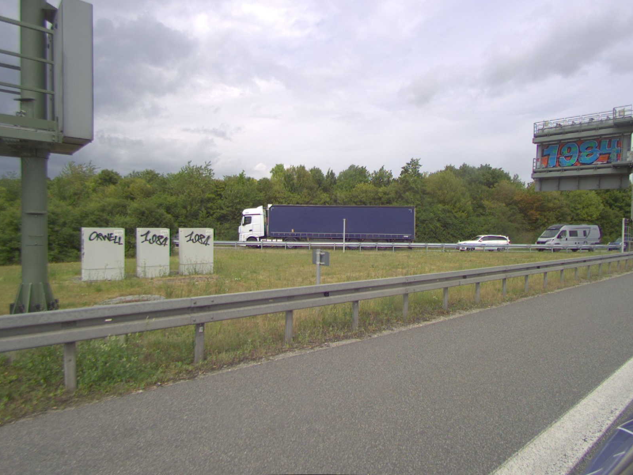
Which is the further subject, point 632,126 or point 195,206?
point 195,206

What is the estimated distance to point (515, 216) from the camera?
46500 mm

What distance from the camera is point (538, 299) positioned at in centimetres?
907

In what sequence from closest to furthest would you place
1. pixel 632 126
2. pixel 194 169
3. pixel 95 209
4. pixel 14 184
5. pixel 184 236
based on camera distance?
pixel 184 236 < pixel 95 209 < pixel 632 126 < pixel 194 169 < pixel 14 184

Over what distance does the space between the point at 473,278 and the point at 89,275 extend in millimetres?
12349

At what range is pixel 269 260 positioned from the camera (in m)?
22.1

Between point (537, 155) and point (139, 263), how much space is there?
34776 mm

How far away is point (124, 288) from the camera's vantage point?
10.8 meters

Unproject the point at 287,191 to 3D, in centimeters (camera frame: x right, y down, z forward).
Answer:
(-332, -516, 4580)

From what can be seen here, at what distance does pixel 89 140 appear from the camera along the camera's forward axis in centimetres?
502

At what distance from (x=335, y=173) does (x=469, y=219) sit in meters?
28.2

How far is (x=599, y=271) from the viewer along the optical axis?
16.0 m

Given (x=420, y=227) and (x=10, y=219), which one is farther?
(x=420, y=227)

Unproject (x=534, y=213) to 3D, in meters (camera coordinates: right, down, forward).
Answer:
(26.99, -2.89, 48.79)

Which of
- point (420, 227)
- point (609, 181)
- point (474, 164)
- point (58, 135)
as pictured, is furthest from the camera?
point (474, 164)

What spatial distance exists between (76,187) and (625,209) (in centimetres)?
8045

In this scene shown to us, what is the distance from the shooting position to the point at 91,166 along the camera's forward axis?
67.6 m

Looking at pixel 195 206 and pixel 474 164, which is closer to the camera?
pixel 195 206

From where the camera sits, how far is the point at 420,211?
144ft

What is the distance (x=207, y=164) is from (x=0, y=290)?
144 feet

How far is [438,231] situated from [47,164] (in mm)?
41502

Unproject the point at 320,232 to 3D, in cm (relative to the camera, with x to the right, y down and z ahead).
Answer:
(35, -48, 3618)

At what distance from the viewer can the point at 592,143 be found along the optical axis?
33413mm
